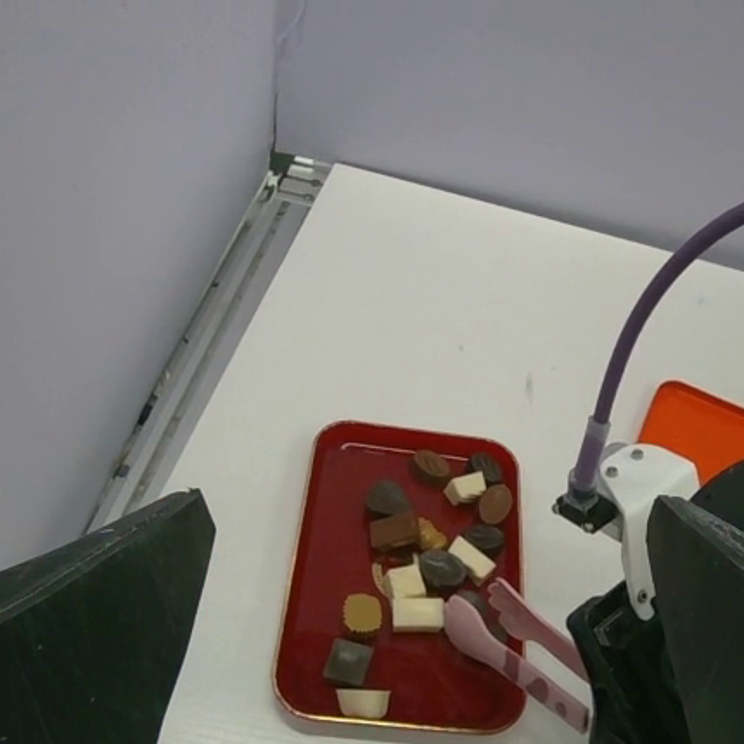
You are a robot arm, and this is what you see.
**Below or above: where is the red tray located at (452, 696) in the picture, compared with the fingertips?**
below

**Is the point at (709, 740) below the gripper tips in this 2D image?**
yes

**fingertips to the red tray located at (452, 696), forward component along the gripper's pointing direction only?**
9.5 cm

